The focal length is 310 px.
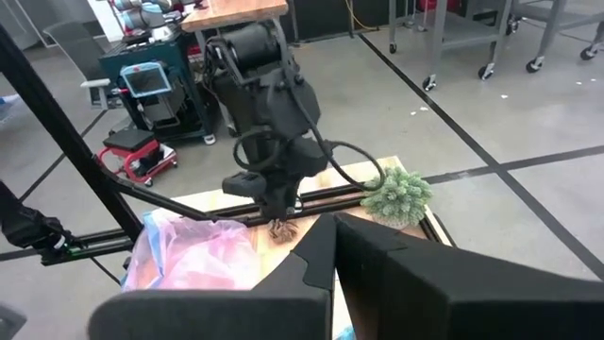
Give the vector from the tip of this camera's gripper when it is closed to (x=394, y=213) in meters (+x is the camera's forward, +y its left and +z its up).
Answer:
(0.573, -0.192, -0.076)

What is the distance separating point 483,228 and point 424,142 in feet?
2.929

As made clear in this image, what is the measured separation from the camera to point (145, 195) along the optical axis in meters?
0.734

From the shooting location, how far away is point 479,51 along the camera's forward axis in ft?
11.714

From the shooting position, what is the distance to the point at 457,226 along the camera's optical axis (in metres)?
1.708

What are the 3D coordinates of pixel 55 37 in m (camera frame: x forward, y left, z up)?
(2.437, 2.000, 1.083)

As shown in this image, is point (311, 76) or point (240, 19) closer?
point (240, 19)

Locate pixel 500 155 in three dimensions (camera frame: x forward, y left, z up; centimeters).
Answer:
(212.5, -138.5, 11.5)

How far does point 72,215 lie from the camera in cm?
223.6

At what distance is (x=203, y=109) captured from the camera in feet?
8.740

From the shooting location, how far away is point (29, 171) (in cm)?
283.3

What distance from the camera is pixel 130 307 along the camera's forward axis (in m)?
0.036

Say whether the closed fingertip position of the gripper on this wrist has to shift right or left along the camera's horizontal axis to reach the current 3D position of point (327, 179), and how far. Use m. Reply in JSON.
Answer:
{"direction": "right", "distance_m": 0.065}

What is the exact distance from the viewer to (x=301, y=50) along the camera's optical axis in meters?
4.557

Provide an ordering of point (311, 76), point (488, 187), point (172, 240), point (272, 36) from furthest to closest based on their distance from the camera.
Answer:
1. point (311, 76)
2. point (488, 187)
3. point (172, 240)
4. point (272, 36)

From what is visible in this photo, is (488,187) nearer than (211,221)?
No

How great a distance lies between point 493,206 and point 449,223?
0.297m

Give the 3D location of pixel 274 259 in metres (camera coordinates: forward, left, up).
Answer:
(0.741, 0.071, -0.212)

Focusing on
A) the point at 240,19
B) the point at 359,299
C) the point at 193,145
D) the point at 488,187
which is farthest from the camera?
the point at 193,145

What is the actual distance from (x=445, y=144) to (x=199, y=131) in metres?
2.048

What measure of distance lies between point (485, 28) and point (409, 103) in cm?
116.9

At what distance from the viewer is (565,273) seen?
1.405 meters

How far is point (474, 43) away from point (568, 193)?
1800 millimetres

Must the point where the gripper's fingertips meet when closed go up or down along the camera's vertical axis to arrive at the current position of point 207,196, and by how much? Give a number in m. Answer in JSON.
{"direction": "down", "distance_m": 0.060}

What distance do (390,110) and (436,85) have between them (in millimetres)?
680

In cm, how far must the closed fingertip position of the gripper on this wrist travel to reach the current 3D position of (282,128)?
26.3
